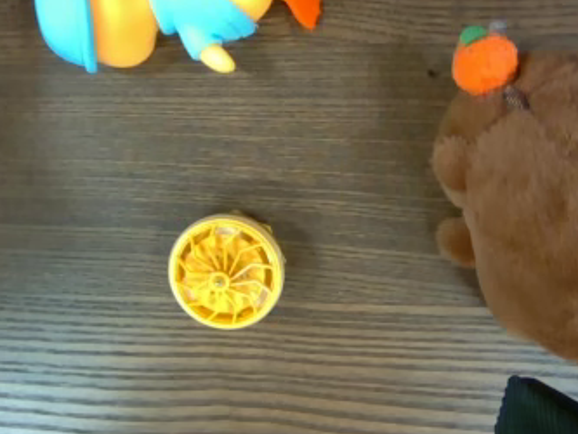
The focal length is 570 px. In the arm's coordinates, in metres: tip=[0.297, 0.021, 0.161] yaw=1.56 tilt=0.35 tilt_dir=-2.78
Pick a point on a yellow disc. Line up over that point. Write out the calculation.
Yellow disc: pixel (226, 256)
Going straight down, the gripper lands at: (270, 240)
Gap right in the picture ≈ -0.020 m
Gap up in the picture ≈ -0.008 m
Picture right, in the arm's axes = (cos(yaw), sin(yaw)) = (cos(1.56), sin(1.56)) = (0.011, 1.000)
Picture up, in the arm's axes = (-sin(yaw), cos(yaw)) = (-1.000, 0.011)
Move = gap right · picture right + gap up · picture up = -0.020 · (0.011, 1.000) + (-0.008) · (-1.000, 0.011) = (0.008, -0.020) m
Goal = tip + move = (0.297, 0.021) + (0.008, -0.020) = (0.305, 0.001) m
Distance to move = √(0.008² + (-0.020)²) = 0.022 m
Lined up before moving (within 0.02 m)? 0.022 ≥ 0.02, so no
